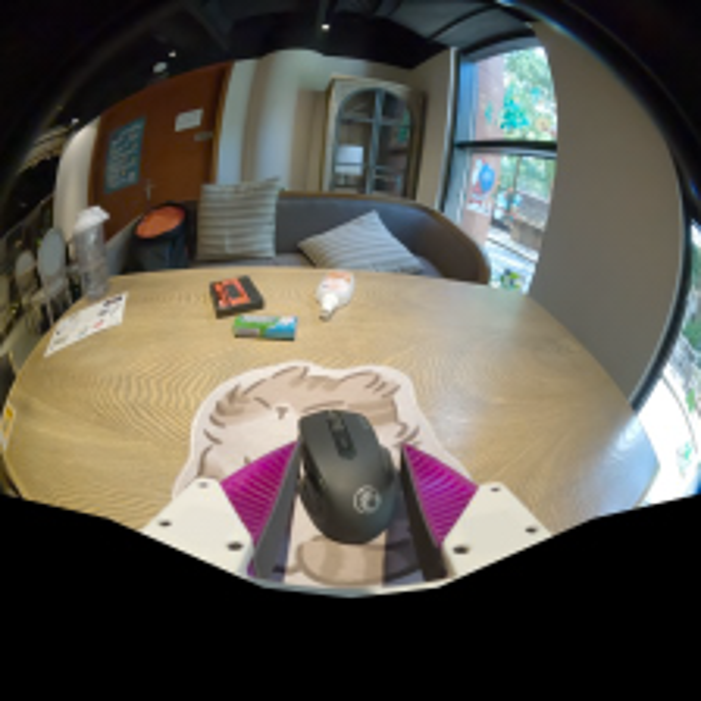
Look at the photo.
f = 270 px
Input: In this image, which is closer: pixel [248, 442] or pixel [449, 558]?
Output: pixel [449, 558]
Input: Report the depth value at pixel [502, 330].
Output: 17.5 inches
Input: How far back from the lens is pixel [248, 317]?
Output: 13.7 inches
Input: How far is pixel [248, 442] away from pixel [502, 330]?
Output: 17.5 inches
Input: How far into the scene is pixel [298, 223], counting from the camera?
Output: 50.2 inches
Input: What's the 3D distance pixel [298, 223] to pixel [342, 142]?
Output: 49.7 inches
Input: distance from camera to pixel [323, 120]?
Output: 71.8 inches
